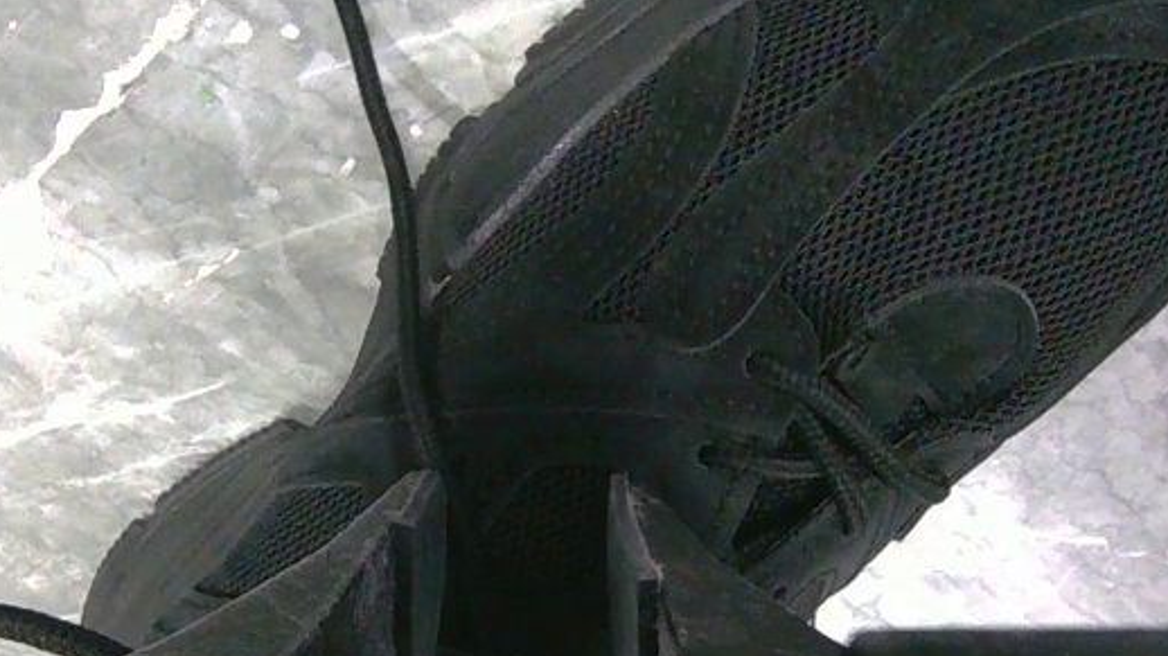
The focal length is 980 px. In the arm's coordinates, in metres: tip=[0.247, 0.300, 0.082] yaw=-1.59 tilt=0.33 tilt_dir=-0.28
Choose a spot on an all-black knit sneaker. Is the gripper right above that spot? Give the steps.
All-black knit sneaker: at (866, 163)
Going straight down, the gripper lands at: (525, 496)
Error right in the picture ~ 0.050 m
Error up in the picture ~ 0.047 m
Picture right, in the arm's axes = (cos(yaw), sin(yaw)) = (cos(-1.59), sin(-1.59)) = (-0.019, -1.000)
Picture up, in the arm's axes = (-sin(yaw), cos(yaw)) = (1.000, -0.019)
Move = error right * picture right + error up * picture up = 0.050 * (-0.019, -1.000) + 0.047 * (1.000, -0.019) = (0.046, -0.051) m
Goal = tip + move = (0.247, 0.300) + (0.046, -0.051) = (0.293, 0.249) m
Distance to move = sqrt(0.046**2 + (-0.051)**2) = 0.069 m
Lined up (within 0.02 m)? 0.069 >= 0.02, so no
